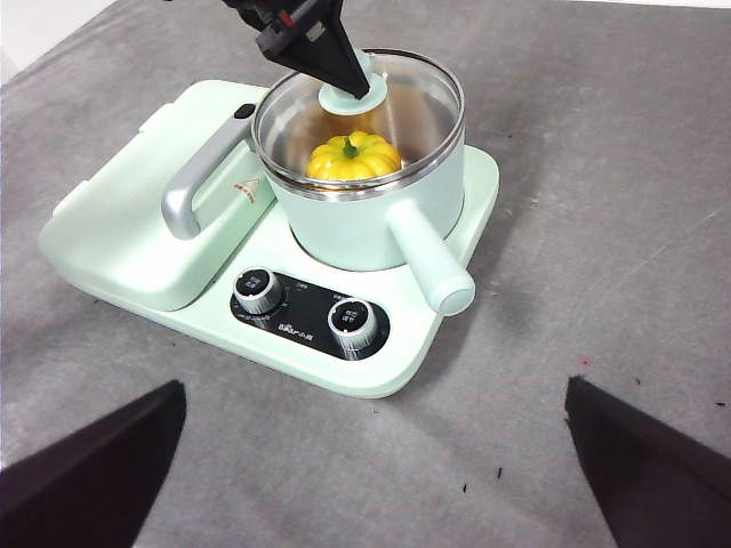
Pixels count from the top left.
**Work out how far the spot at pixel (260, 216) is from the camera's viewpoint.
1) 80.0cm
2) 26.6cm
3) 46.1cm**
3) 46.1cm

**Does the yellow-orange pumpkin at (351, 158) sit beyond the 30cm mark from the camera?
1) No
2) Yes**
2) Yes

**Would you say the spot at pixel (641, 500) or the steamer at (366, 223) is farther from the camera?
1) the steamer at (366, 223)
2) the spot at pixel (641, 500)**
1) the steamer at (366, 223)

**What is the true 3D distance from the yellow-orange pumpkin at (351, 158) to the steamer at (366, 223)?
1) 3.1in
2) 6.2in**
1) 3.1in

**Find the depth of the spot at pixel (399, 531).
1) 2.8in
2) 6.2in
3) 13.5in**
3) 13.5in

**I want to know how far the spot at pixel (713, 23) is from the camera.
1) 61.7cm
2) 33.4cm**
1) 61.7cm

